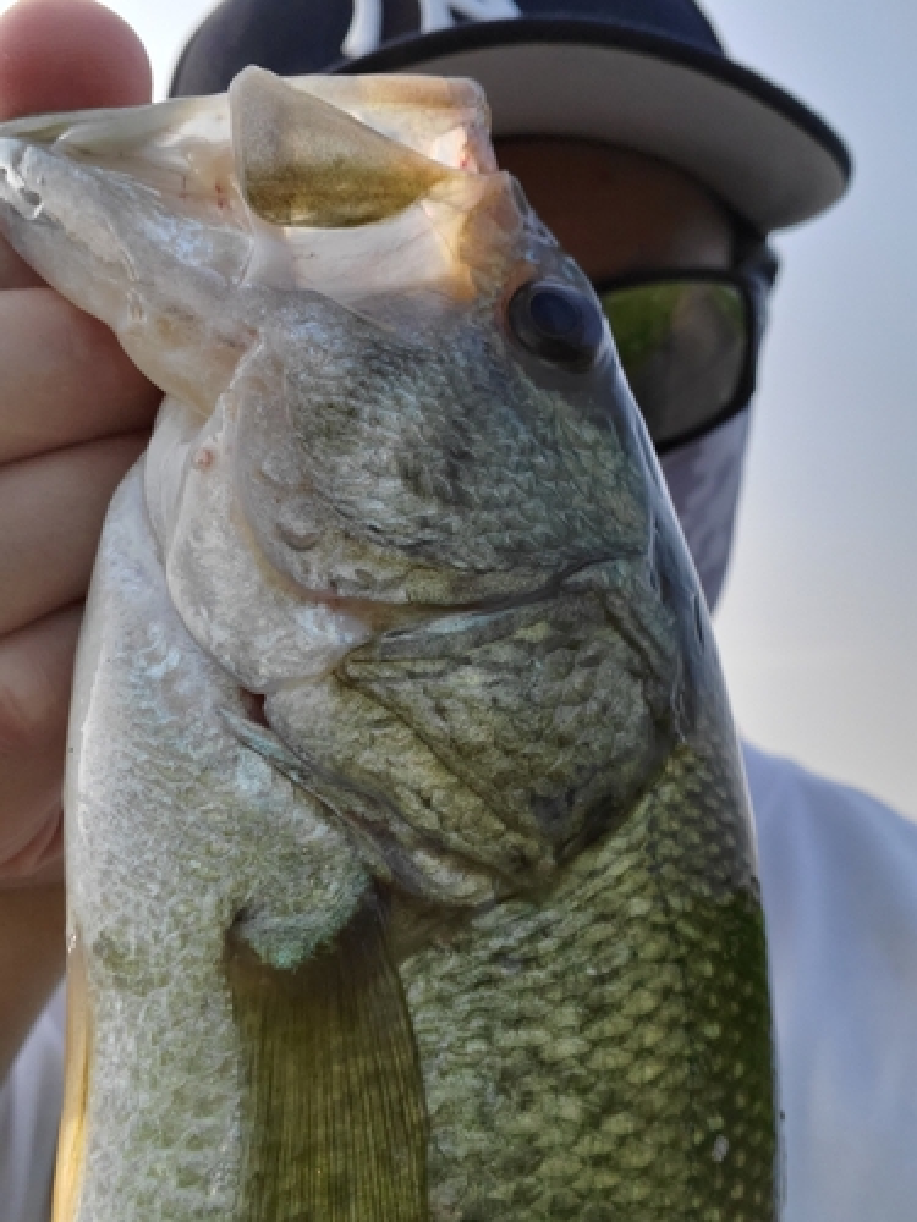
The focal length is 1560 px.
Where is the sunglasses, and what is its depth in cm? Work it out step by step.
Position in the image: (690, 343)
Edge pixels: (654, 443), (759, 245)
Size in pixels = sqrt((759 - 654)^2 + (443 - 245)^2) = 224 px
Actual size: about 5.9 cm
Distance from the camera = focal length * actual size / size in pixels = 1560 * 5.9 / 224 = 41.1 cm
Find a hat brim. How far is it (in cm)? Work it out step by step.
Position in the image: (641, 106)
Edge pixels: (338, 67), (847, 174)
Size in pixels = sqrt((847 - 338)^2 + (174 - 67)^2) = 520 px
Actual size: about 13.1 cm
Distance from the camera = focal length * actual size / size in pixels = 1560 * 13.1 / 520 = 39.3 cm
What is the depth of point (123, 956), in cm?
19.6
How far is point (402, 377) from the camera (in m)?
0.201
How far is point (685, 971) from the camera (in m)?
0.208
